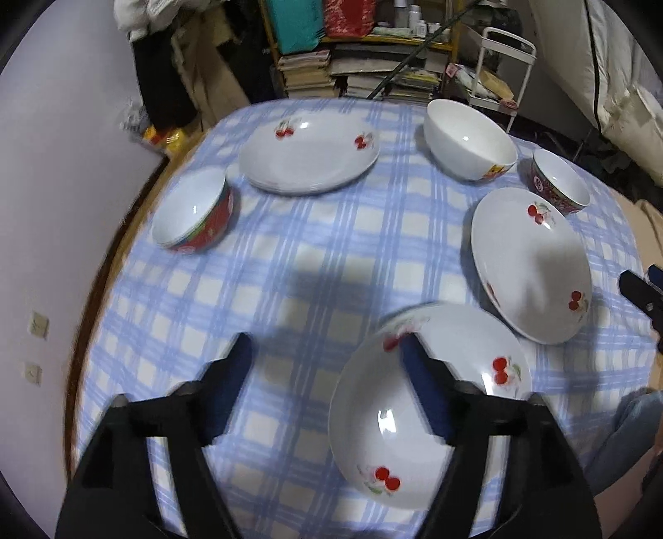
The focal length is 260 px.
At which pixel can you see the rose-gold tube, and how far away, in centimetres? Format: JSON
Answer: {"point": null, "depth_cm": null}
